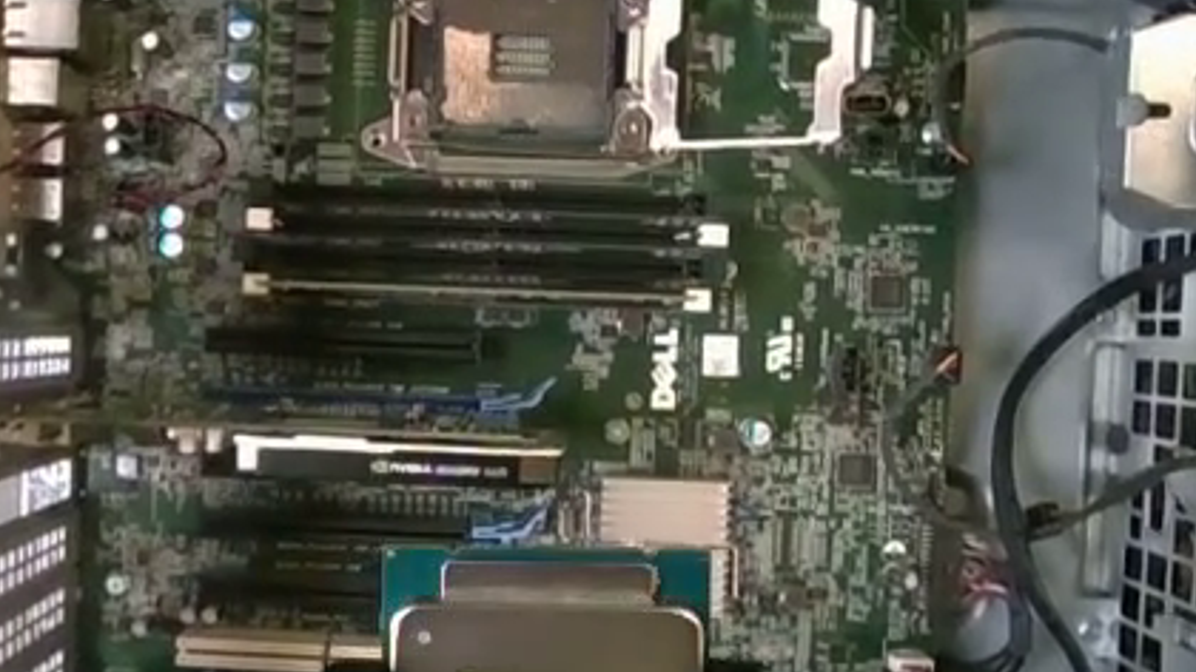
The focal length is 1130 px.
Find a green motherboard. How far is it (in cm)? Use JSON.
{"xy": [522, 186], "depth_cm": 36.9}
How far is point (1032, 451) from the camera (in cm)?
38.3
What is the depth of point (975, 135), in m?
0.38
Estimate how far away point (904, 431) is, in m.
0.37
